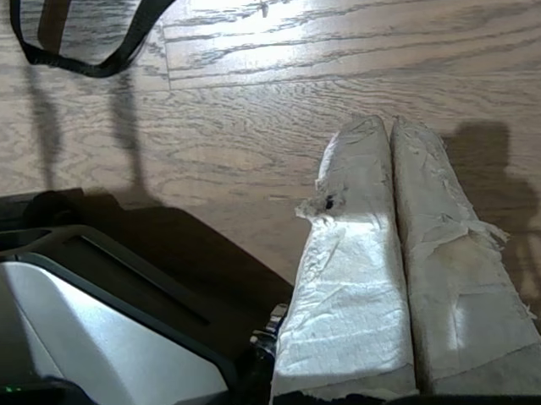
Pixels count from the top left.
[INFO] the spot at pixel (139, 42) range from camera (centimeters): 60
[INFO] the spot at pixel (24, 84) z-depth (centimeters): 63
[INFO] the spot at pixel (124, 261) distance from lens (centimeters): 50
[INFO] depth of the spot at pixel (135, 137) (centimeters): 63
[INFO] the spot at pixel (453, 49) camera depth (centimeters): 55
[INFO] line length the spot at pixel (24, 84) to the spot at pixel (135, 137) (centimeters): 13
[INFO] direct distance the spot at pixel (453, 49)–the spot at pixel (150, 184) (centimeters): 37
